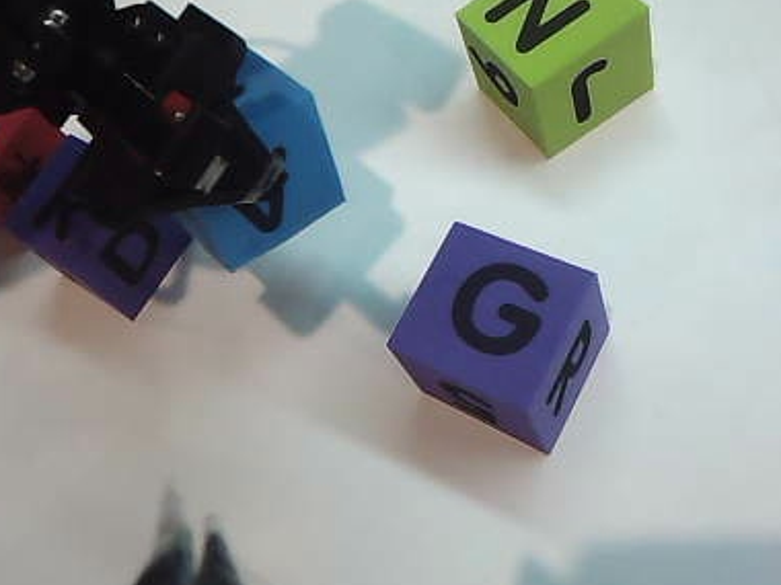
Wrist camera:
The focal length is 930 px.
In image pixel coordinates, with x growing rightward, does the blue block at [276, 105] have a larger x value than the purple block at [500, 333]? No
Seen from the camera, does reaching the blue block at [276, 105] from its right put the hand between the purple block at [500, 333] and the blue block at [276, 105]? Yes
